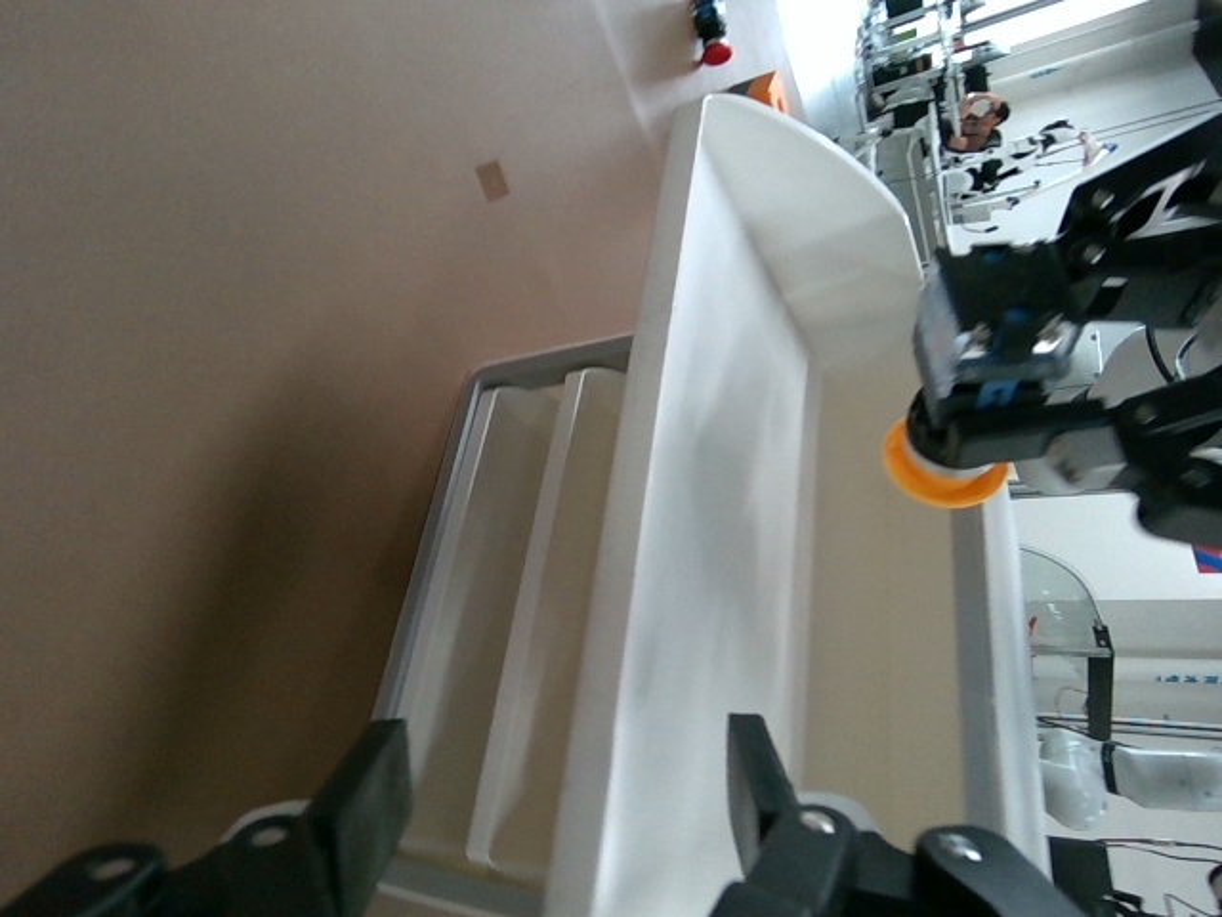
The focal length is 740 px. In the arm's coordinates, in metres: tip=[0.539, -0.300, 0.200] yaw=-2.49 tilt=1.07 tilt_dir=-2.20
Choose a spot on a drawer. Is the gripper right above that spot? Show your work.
Drawer: pixel (736, 575)
Where the gripper would land: (88, 692)
Gap right in the picture ≈ 0.101 m
Gap up in the picture ≈ 0.038 m
Picture right, in the arm's axes = (cos(yaw), sin(yaw)) = (cos(-2.49), sin(-2.49)) = (-0.795, -0.606)
Picture up, in the arm's axes = (-sin(yaw), cos(yaw)) = (0.606, -0.795)
Move = gap right * picture right + gap up * picture up = 0.101 * (-0.795, -0.606) + 0.038 * (0.606, -0.795) = (-0.057, -0.091) m
New position = tip + move = (0.539, -0.300) + (-0.057, -0.091) = (0.482, -0.391) m
Length of the move = sqrt((-0.057)^2 + (-0.091)^2) = 0.107 m
Lined up (within 0.02 m)? 0.107 >= 0.02, so no
